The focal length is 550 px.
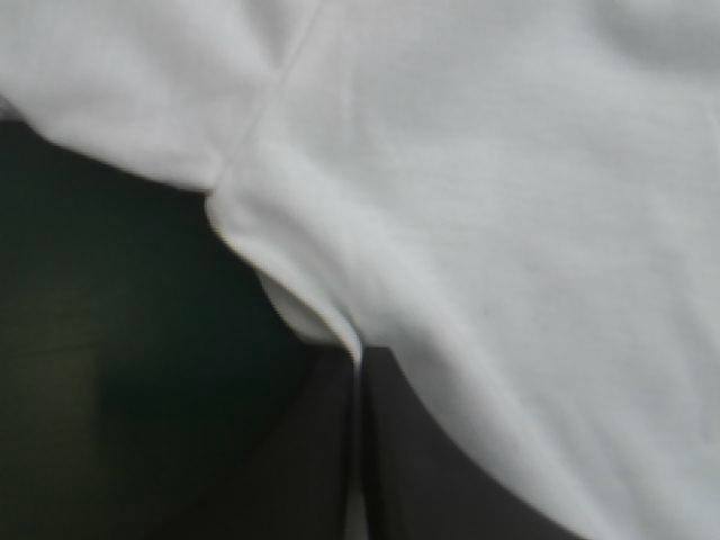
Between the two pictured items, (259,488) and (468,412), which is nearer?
(259,488)

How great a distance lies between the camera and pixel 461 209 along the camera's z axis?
11.6cm

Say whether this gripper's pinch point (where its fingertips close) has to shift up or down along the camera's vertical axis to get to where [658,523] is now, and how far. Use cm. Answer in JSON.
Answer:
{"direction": "down", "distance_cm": 3.0}

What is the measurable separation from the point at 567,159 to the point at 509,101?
1.8 centimetres

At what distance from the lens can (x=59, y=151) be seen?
11.0cm

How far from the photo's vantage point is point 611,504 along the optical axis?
12.2 centimetres

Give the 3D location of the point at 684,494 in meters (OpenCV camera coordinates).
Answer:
(0.073, 0.056, 0.124)

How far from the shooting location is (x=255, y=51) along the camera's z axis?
0.11 metres

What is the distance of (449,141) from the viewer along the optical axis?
118mm

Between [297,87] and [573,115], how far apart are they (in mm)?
60

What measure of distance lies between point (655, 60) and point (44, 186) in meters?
0.13

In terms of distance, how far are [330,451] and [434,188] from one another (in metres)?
0.06

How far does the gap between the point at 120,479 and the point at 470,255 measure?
0.278 feet

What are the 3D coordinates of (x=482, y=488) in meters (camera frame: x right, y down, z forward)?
(0.016, 0.030, 0.069)

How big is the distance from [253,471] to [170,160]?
62mm

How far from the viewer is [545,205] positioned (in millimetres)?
119

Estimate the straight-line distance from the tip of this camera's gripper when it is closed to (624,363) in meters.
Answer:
0.06

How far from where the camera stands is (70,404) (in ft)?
0.37

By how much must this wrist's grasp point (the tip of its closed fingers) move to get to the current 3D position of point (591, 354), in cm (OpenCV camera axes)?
(4.9, -0.7, 0.1)

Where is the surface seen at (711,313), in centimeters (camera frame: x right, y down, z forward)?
(7.8, 1.6, 12.3)

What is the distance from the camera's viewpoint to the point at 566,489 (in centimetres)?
11.9

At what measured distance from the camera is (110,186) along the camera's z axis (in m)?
0.11

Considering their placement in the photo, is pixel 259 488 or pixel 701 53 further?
pixel 701 53

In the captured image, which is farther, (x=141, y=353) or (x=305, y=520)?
(x=141, y=353)

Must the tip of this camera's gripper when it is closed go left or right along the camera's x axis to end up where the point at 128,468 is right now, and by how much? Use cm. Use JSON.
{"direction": "left", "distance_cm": 4.8}
